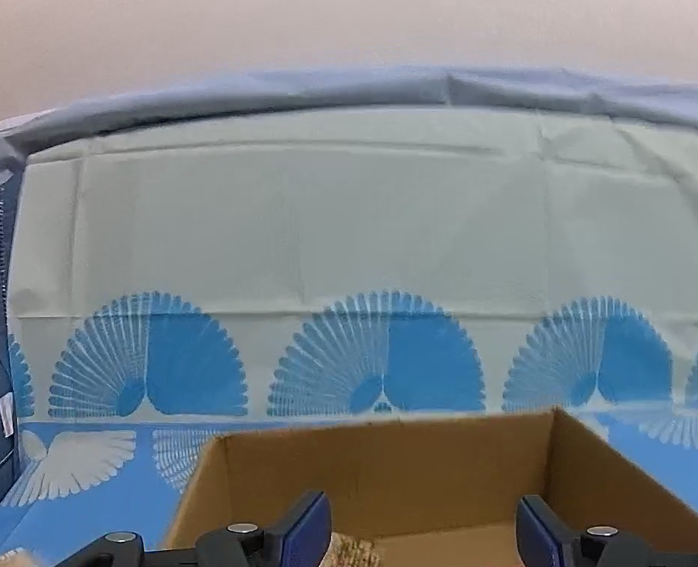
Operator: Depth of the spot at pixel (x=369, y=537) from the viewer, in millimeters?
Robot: I'd estimate 417mm.
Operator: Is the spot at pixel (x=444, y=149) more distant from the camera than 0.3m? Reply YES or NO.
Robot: YES
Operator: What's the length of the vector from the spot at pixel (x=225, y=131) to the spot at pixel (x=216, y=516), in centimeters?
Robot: Somewhere around 52.0cm.
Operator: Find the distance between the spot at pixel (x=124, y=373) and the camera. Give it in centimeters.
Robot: 66.5cm.
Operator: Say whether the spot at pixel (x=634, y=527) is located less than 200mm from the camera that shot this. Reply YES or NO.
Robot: NO
